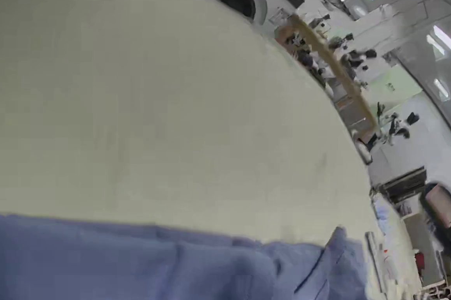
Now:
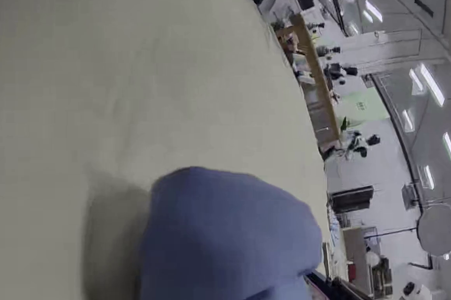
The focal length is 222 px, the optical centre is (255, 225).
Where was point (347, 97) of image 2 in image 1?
[375, 81]
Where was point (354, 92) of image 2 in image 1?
[380, 75]
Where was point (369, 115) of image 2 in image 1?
[402, 94]
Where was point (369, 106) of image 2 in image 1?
[399, 85]
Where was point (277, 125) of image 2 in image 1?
[286, 129]
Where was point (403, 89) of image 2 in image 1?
[427, 58]
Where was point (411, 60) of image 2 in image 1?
[423, 26]
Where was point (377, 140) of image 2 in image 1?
[416, 117]
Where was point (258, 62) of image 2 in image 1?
[254, 78]
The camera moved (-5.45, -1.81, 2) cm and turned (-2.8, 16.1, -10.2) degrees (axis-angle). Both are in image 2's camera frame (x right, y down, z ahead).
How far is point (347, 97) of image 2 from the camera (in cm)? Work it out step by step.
Match in image 1: (375, 81)
Lens distortion: too large to triangulate
Estimated depth ≈ 455.3 cm
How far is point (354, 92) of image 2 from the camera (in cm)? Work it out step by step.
Match in image 1: (380, 75)
Lens distortion: too large to triangulate
Estimated depth ≈ 452.0 cm
